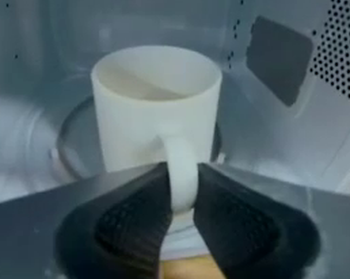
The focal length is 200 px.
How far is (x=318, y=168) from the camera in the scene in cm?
15.2

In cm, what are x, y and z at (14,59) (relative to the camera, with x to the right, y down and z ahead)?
(-20.1, -8.2, 20.3)

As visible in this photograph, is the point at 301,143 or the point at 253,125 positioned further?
the point at 253,125

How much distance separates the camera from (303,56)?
145mm

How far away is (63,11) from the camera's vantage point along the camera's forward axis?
0.23m

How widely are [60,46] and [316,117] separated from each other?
0.34m

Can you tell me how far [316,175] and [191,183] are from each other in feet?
0.37

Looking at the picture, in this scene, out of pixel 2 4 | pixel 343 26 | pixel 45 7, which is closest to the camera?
pixel 343 26

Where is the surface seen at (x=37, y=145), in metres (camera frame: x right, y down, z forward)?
(-0.133, 0.014, 0.188)

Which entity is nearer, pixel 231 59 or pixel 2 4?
pixel 2 4

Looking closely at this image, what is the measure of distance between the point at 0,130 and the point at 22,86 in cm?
7.3

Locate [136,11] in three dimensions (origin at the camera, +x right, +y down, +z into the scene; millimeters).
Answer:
(-59, -179, 249)

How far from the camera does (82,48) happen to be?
276 millimetres

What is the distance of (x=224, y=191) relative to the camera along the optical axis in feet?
0.29

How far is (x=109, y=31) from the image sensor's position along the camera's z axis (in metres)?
0.27

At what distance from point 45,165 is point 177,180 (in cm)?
13.3

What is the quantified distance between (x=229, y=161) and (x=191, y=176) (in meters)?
0.10

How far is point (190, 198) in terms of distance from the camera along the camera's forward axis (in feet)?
0.38

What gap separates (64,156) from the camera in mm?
190

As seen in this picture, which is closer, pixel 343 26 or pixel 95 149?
pixel 343 26

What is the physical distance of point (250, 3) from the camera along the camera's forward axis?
0.674 ft

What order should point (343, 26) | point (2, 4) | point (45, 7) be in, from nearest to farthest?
point (343, 26), point (2, 4), point (45, 7)

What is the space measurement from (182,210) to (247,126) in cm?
14.4
